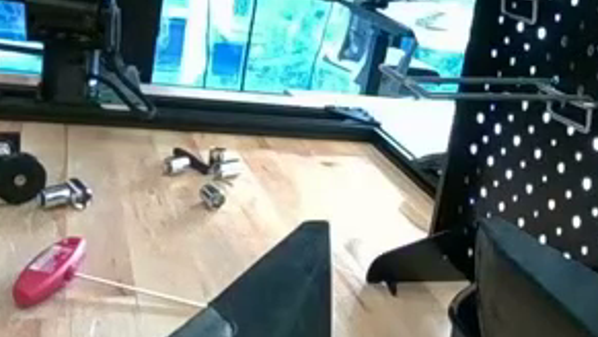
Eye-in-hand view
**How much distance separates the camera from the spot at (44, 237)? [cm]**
Looks like 50.3 cm.

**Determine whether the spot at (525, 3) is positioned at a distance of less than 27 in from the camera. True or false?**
true

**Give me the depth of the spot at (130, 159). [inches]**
26.3 in or so.

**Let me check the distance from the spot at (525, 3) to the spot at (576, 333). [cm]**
It's about 41.6 cm.

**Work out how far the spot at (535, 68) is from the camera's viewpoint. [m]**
It's 0.433 m away.

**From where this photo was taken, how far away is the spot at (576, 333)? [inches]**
Maybe 2.7 in.

